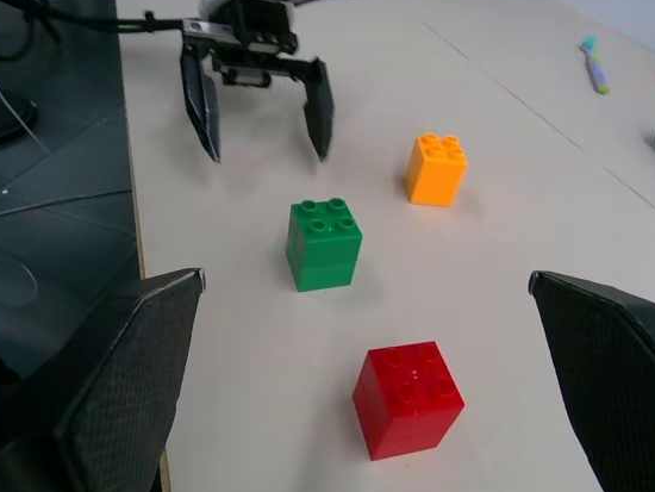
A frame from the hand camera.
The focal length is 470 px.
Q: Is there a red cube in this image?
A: Yes.
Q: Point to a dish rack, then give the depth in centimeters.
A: Not visible.
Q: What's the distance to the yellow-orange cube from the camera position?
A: 31.0 cm.
